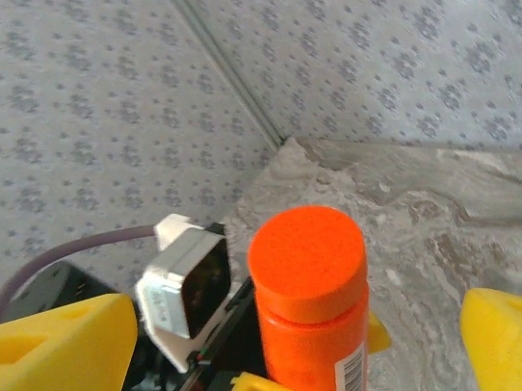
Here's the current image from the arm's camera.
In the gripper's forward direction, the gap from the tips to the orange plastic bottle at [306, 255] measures 5.6 centimeters.
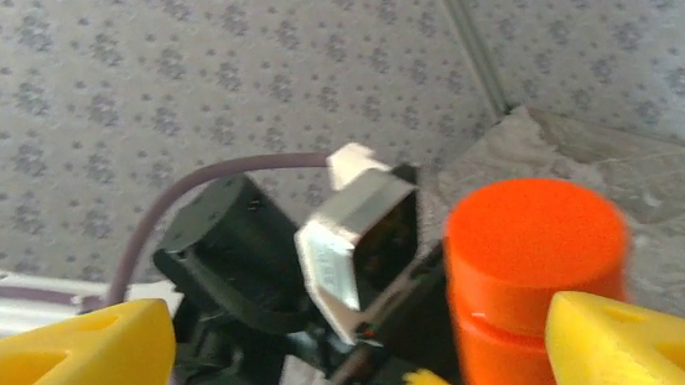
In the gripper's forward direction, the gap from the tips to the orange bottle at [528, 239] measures 4.1 centimeters.
